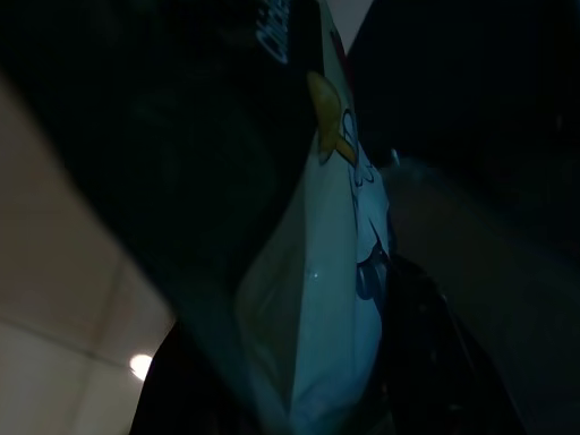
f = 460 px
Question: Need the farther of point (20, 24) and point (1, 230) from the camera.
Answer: point (1, 230)

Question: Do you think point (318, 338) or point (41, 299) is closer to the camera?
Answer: point (318, 338)

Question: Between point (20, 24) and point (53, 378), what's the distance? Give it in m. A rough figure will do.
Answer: 0.97 m

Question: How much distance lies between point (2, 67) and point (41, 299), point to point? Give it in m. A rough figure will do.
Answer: 0.91 m

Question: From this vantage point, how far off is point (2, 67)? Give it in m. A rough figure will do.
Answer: 0.06 m

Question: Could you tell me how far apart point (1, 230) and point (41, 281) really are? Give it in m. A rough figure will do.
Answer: 0.12 m

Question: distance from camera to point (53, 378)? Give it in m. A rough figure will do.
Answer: 0.86 m

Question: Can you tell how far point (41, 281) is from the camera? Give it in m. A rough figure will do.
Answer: 0.84 m

